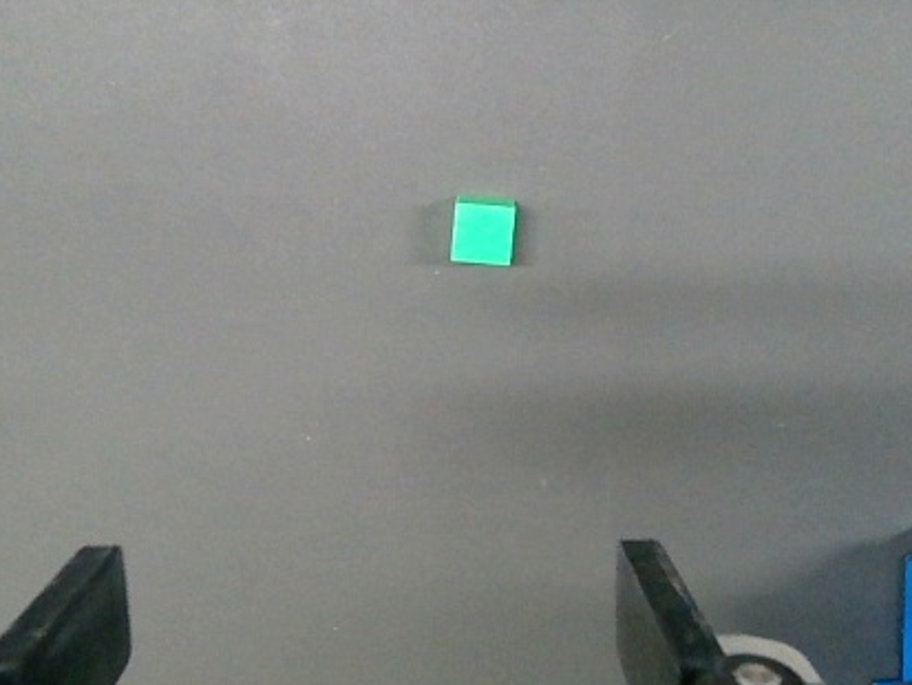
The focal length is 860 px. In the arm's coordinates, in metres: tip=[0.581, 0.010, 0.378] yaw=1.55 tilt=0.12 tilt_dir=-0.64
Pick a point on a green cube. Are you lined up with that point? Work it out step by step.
Green cube: at (482, 228)
Spot straight below the gripper: (453, 263)
Error right in the image: about 0.018 m
Error up in the image: about 0.025 m
Image right, in the arm's axes = (cos(yaw), sin(yaw)) = (cos(1.55), sin(1.55)) = (0.021, 1.000)
Image up, in the arm's axes = (-sin(yaw), cos(yaw)) = (-1.000, 0.021)
Move = error right * image right + error up * image up = 0.018 * (0.021, 1.000) + 0.025 * (-1.000, 0.021) = (-0.025, 0.019) m
Target = tip + move = (0.581, 0.010) + (-0.025, 0.019) = (0.556, 0.029) m
Length of the move = sqrt((-0.025)^2 + 0.019^2) = 0.031 m
Lined up (within 0.02 m)? 0.031 >= 0.02, so no
